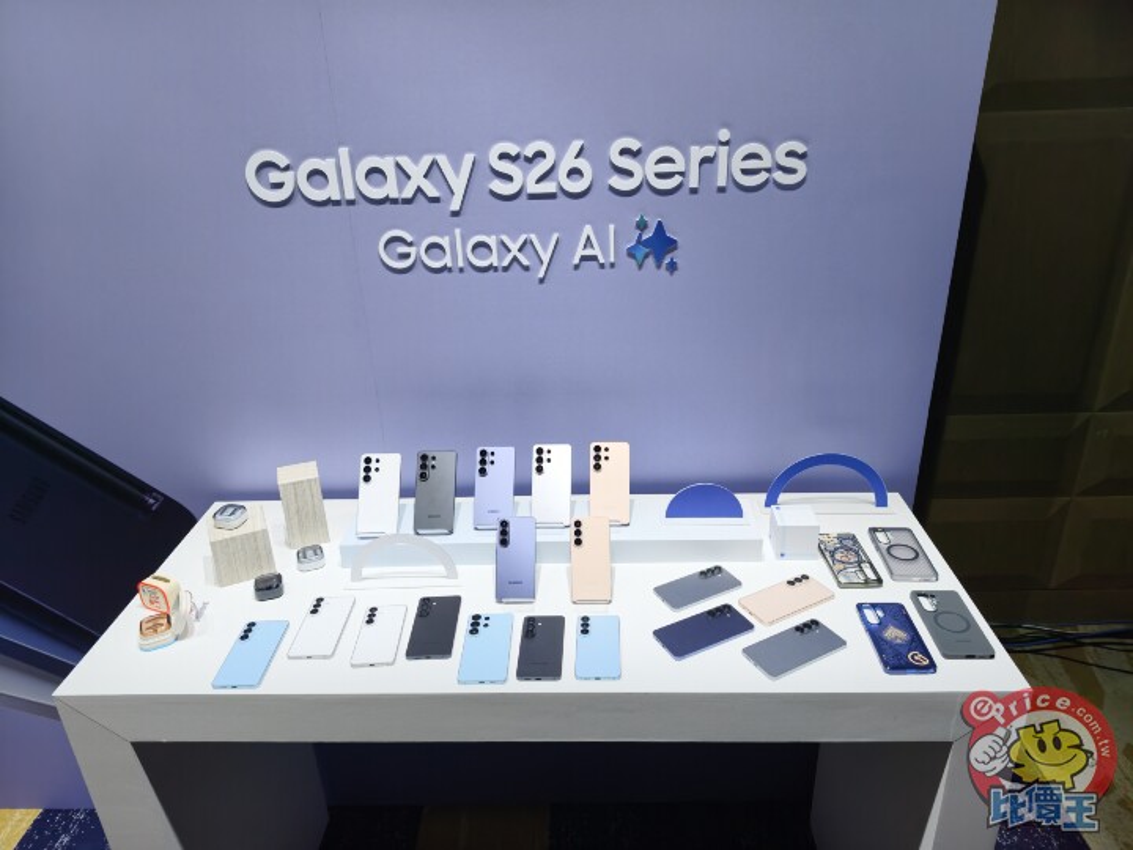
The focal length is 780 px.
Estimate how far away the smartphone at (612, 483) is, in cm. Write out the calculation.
Opposite edges: (612, 441), (612, 525)
Physical span across the view ≈ 16.8 cm
Span in the image = 525 − 441 = 84 px
Depth = focal length × physical span ÷ span in the image = 780 × 16.8 ÷ 84 = 156.0 cm
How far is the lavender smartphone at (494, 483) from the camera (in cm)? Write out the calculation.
Opposite edges: (494, 446), (493, 530)
Physical span across the view ≈ 16.8 cm
Span in the image = √((494 − 493)² + (530 − 446)²) = 84 px
Depth = focal length × physical span ÷ span in the image = 780 × 16.8 ÷ 84 = 156.0 cm
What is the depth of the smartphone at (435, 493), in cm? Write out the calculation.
Opposite edges: (437, 450), (432, 535)
Physical span across the view ≈ 17.0 cm
Span in the image = √((437 − 432)² + (535 − 450)²) = 85 px
Depth = focal length × physical span ÷ span in the image = 780 × 17.0 ÷ 85 = 156.0 cm
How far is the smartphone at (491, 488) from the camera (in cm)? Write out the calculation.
Opposite edges: (495, 447), (493, 530)
Physical span across the view ≈ 16.8 cm
Span in the image = √((495 − 493)² + (530 − 447)²) = 83 px
Depth = focal length × physical span ÷ span in the image = 780 × 16.8 ÷ 83 = 157.9 cm
